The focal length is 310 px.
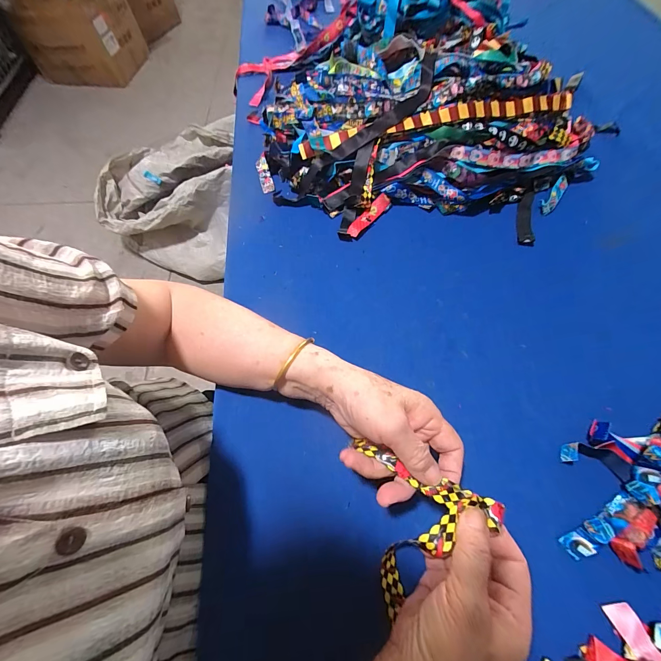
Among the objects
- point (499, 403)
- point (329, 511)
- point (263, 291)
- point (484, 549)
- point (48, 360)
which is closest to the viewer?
point (48, 360)

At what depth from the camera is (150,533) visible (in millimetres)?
187

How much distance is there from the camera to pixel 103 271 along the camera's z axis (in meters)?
0.266

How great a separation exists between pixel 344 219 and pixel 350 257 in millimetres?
74

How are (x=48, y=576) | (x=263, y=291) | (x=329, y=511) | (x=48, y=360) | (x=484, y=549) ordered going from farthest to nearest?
(x=263, y=291) > (x=329, y=511) > (x=484, y=549) > (x=48, y=360) > (x=48, y=576)

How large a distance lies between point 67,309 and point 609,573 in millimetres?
504

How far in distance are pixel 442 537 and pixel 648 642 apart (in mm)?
186

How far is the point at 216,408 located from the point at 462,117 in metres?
0.528

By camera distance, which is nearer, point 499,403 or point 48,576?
point 48,576

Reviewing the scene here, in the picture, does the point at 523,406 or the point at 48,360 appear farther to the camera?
the point at 523,406

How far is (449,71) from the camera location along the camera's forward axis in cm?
46.7

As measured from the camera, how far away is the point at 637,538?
28.5 cm

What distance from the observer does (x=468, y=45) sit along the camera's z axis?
1.687 feet

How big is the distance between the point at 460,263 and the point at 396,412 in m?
0.281

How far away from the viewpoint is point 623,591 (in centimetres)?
27.3

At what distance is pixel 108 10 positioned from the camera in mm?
1640

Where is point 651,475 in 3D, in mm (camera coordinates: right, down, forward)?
(299, 135, 288)

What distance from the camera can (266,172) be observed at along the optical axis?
0.514 metres

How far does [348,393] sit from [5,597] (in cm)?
21.8

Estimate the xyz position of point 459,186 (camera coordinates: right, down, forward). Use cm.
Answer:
(19.3, -21.5, 46.1)

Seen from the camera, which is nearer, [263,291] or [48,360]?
[48,360]

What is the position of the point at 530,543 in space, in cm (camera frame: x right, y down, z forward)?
(19.3, 20.6, 29.8)

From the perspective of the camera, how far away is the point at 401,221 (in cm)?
47.3
